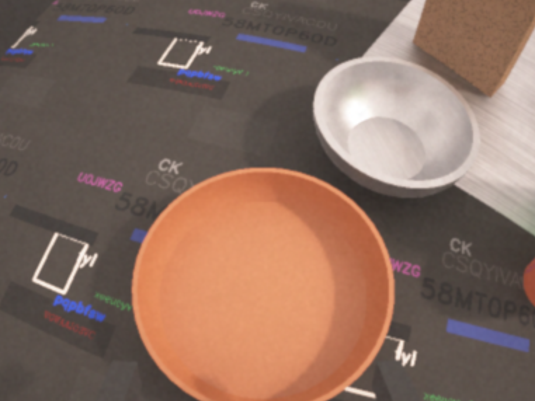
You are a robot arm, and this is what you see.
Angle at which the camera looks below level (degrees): 60
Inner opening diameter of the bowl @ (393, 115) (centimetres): 9.2
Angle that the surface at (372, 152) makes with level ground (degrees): 0
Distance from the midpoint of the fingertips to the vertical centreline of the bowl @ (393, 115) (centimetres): 16.5
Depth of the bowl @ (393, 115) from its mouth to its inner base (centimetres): 3.2
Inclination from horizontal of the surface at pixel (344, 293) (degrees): 0
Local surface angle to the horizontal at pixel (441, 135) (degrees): 46
